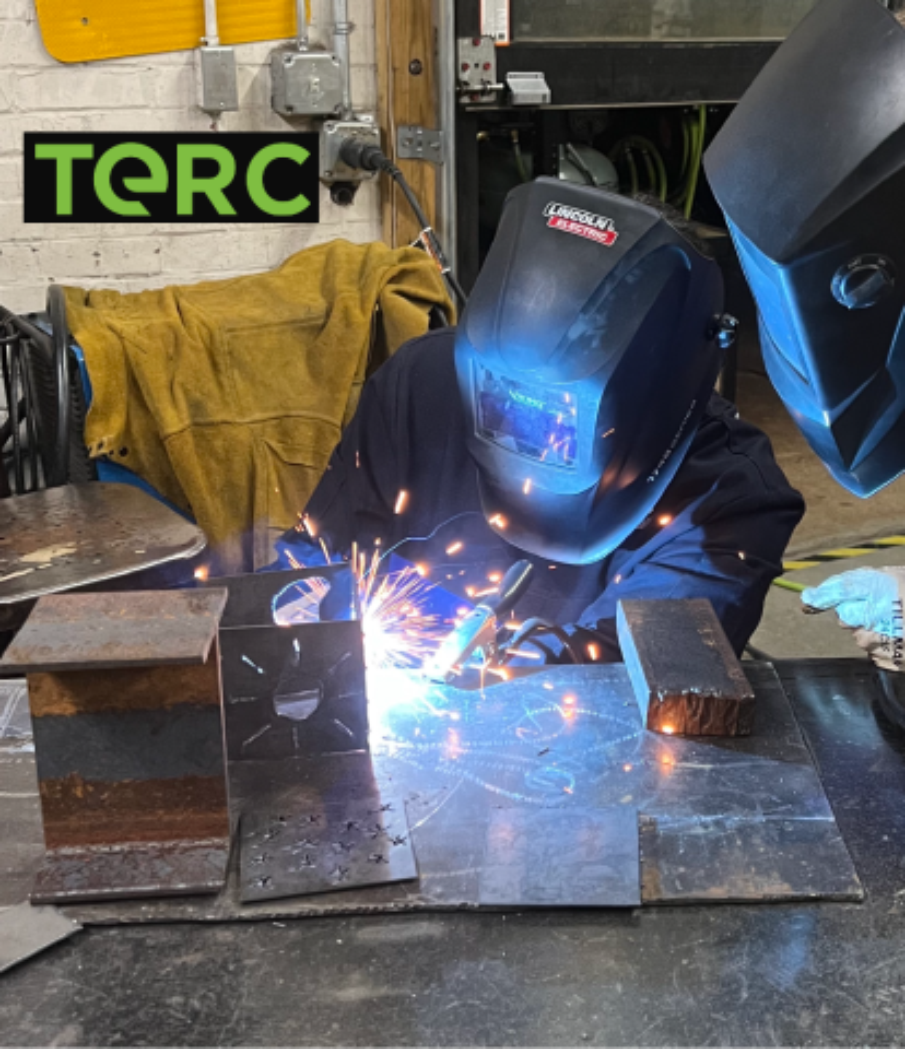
depth of the electrical box at column 307, row 81 277 cm
Depth reading at the metal scrap piece at column 324, row 851? 137 cm
The electrical box at column 307, row 81 from the surface at column 683, row 759, distance? 159 cm
The surface at column 829, row 311 nearer to the lens than the surface at column 180, row 64? yes
How much distance lies between the metal scrap piece at column 324, row 851 and the black welding helmet at column 582, row 368, point to point? 45 cm
closer one? the black welding helmet at column 582, row 368 / the surface at column 51, row 534 the black welding helmet at column 582, row 368
depth of the surface at column 683, row 759 148 cm
Kindly provide the distance between the surface at column 51, row 534 and the surface at column 180, row 64. 96 cm
